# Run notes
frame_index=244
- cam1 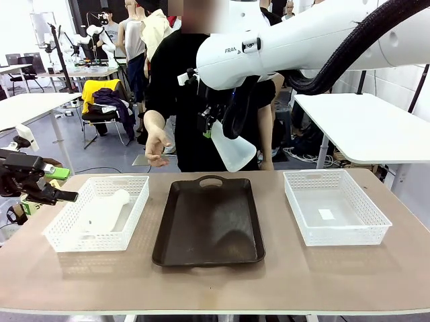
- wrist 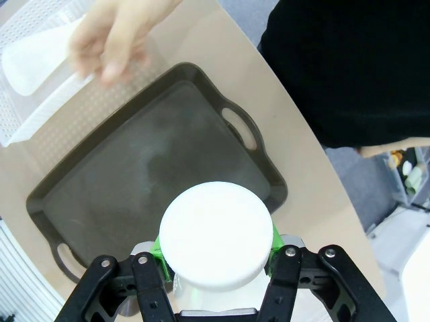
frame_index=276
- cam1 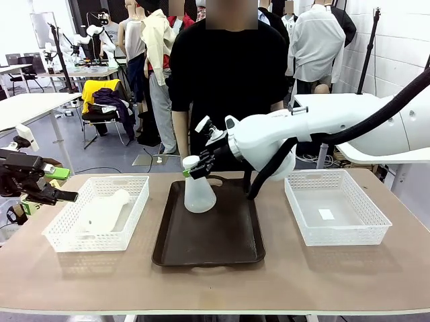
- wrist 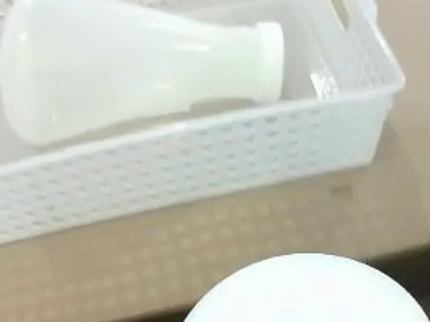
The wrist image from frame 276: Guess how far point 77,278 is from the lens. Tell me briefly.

The image puts point 77,278 at a depth of 329mm.

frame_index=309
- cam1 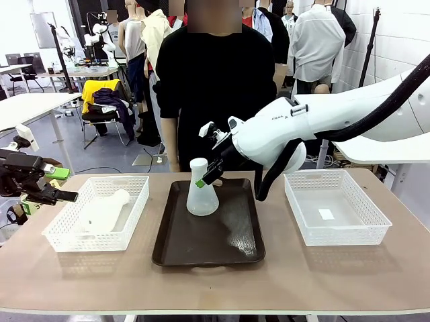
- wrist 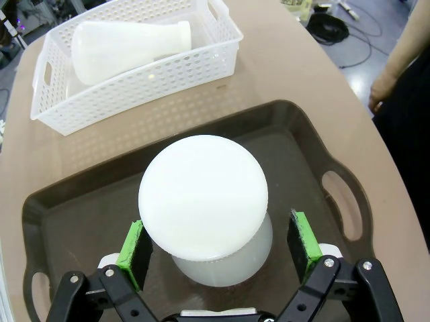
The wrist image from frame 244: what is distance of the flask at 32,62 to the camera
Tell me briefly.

The flask at 32,62 appears at a camera distance of 319mm.

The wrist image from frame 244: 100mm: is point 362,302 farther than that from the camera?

no

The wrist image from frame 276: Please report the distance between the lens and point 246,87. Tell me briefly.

The depth at point 246,87 is 365mm.

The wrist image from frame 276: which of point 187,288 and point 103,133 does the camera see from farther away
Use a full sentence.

Out of point 187,288 and point 103,133, the one further from the camera is point 103,133.

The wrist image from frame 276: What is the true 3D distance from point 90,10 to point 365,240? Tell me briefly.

The Euclidean distance from point 90,10 to point 365,240 measures 210mm.

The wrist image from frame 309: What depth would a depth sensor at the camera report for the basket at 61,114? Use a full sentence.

The distance between the camera and the basket at 61,114 comes out to 264mm.

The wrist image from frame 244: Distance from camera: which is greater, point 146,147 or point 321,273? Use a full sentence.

Of the pair point 146,147 and point 321,273, the one farther out is point 146,147.

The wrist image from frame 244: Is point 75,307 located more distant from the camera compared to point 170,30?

no

